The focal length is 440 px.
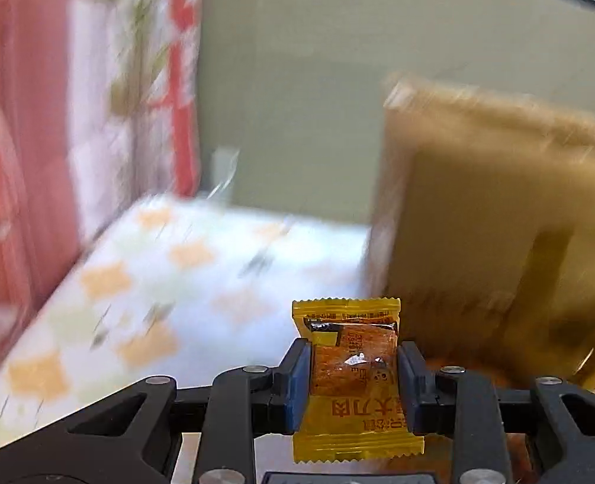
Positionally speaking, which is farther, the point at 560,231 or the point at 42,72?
the point at 42,72

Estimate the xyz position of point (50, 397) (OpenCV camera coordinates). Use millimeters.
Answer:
(-210, 127, 311)

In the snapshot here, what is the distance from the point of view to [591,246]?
270mm

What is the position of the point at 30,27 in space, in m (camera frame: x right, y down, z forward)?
(-0.264, -0.203, 0.333)

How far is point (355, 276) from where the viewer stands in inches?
19.75

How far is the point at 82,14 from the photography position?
41.2cm

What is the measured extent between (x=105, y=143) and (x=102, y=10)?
17.7 cm

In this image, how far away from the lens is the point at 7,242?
0.375 m

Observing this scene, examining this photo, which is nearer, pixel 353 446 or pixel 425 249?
pixel 353 446

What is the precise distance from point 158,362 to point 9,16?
0.343 meters

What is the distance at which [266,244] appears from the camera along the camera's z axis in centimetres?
54.7

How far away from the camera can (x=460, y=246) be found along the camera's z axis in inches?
11.42

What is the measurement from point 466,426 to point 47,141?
18.95 inches

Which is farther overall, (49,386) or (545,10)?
(545,10)

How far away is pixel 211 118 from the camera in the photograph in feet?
4.879

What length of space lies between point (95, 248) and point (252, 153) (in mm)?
1095

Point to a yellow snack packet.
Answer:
(354, 390)

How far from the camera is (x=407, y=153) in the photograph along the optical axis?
27.5 cm
